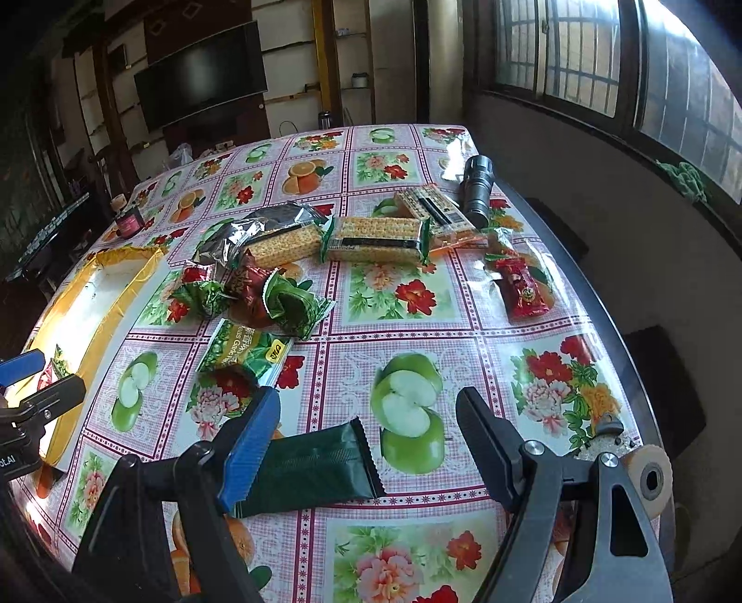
Physically, the green snack pack seen at (297, 311) is about 53mm in length.
The green snack pack seen at (297, 311) appears at a camera distance of 217mm.
The green snack pack seen at (297, 311) is roughly 35mm across.
The image puts the green packet seen at (323, 467) at a depth of 147mm.
